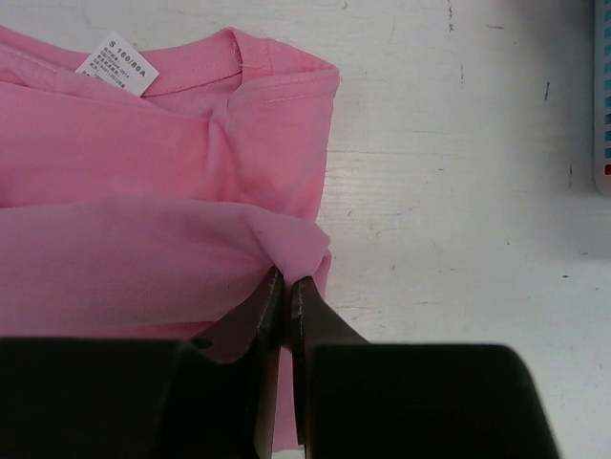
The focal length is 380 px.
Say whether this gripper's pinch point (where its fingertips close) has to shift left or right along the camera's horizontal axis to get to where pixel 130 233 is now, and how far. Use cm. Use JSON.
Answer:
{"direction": "left", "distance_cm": 6.4}

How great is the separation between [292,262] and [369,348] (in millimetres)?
102

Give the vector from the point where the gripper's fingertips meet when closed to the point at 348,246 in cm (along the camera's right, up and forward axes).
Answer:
(3.3, 1.0, 8.0)

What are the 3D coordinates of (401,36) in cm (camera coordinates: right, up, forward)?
(5.9, 12.1, 22.7)

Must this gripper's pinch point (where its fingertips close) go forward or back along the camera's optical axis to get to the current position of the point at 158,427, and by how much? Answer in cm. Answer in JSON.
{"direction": "back", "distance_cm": 11.2}

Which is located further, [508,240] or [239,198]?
[508,240]

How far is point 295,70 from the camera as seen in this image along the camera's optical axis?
19.8 cm

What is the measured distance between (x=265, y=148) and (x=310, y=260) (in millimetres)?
71

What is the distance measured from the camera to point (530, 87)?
0.244 m

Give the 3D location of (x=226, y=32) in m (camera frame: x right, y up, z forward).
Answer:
(-0.043, 0.111, 0.204)

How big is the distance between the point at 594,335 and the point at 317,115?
0.827 ft

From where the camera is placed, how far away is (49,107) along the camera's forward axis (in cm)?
18.3

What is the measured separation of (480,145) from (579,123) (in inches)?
3.00

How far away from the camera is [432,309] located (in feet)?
0.791

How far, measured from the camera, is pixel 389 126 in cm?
22.9

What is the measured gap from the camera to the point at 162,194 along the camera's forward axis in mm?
202

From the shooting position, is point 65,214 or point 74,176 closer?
point 65,214

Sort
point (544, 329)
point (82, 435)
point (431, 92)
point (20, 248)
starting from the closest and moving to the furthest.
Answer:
point (82, 435) < point (20, 248) < point (431, 92) < point (544, 329)

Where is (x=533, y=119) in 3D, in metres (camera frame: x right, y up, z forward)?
(0.151, 0.077, 0.246)

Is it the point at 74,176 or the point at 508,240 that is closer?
the point at 74,176

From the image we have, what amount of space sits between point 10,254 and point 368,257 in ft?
0.587

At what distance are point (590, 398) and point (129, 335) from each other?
1.011 ft

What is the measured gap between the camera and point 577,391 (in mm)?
32

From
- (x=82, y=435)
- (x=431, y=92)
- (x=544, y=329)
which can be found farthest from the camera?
(x=544, y=329)

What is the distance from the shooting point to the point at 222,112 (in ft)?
0.630

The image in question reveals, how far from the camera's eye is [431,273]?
9.43 inches

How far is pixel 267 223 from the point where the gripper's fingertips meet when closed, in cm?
2.3
